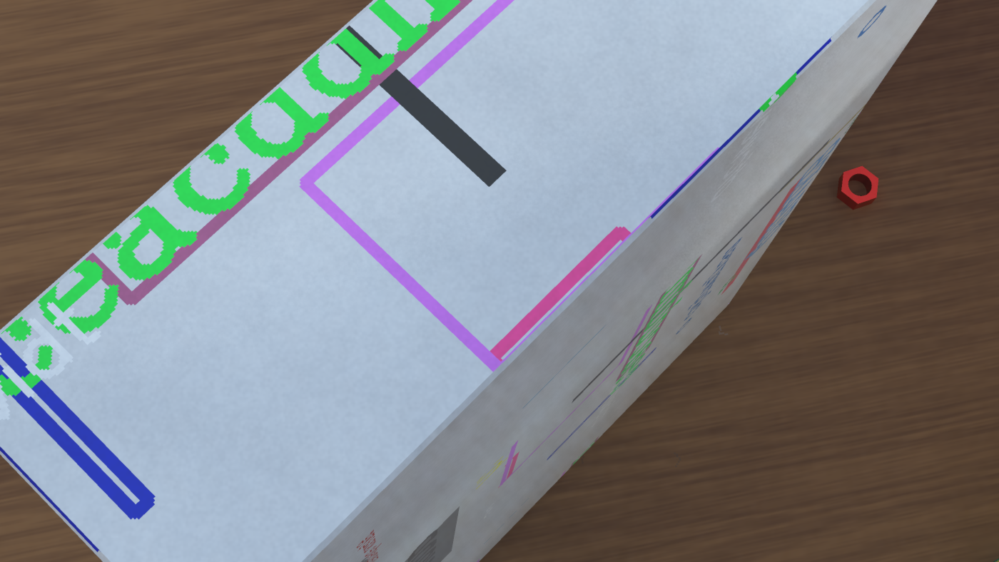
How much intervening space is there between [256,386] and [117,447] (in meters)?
0.022

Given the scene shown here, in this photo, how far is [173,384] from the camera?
228mm

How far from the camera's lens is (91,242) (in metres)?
0.549

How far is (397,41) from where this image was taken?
246 mm

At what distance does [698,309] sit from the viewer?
0.456 meters

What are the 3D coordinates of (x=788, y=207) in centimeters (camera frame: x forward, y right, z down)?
(43.5, 8.0, -2.0)

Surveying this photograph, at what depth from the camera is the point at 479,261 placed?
0.775 feet

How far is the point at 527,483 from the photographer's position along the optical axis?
43.6cm

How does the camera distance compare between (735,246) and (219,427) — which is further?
(735,246)

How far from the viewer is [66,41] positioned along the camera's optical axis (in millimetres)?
571

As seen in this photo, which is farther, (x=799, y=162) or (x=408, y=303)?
(x=799, y=162)

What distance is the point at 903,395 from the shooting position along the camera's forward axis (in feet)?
1.798

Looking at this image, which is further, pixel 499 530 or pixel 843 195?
pixel 843 195

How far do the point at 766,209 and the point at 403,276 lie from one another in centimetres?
16.9

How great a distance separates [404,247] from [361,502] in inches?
1.54

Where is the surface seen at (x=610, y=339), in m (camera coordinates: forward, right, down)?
(0.321, 0.023, 0.012)
